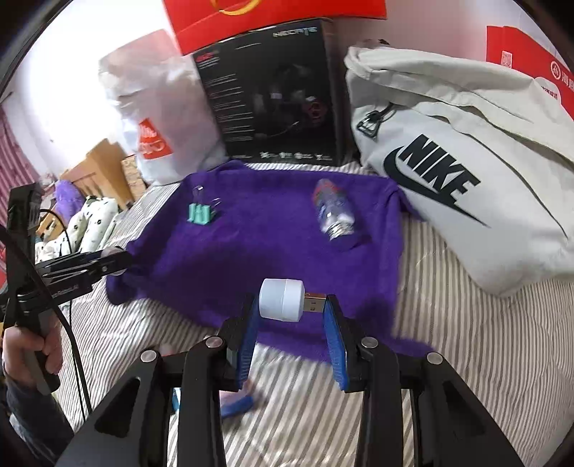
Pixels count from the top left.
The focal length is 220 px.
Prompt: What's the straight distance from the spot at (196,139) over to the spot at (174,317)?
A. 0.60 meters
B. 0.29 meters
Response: B.

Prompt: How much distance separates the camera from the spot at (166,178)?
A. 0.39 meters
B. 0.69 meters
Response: A.

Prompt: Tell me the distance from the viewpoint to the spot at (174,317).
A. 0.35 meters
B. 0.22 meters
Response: B.

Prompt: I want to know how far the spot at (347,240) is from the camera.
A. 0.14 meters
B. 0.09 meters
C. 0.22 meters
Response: C.

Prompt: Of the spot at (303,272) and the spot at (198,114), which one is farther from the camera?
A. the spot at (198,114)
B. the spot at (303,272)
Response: A.

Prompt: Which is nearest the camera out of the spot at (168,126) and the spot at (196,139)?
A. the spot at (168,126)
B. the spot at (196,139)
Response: A.

